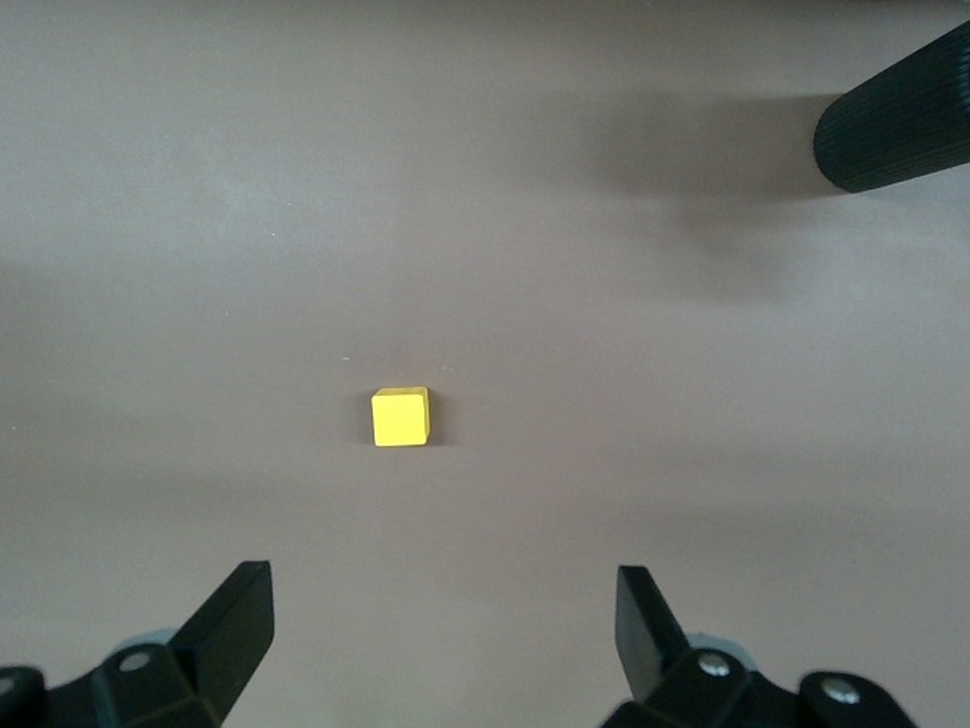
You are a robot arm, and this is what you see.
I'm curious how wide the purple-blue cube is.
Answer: I don't see the purple-blue cube anywhere in the frame.
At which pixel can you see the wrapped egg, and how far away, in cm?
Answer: This image doesn't seem to have a wrapped egg in it.
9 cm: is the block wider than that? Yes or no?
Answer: no
